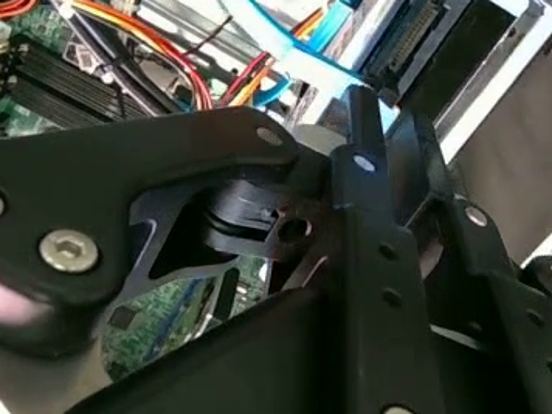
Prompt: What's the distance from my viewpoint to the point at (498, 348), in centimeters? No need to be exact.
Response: 9 centimeters.

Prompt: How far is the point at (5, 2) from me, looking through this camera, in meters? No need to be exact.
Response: 0.29 meters.

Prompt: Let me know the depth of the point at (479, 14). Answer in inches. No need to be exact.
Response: 6 inches.

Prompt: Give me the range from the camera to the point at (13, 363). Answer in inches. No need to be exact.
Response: 3 inches.

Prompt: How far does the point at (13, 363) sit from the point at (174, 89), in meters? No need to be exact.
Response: 0.25 meters.

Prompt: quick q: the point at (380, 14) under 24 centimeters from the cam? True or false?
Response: True.

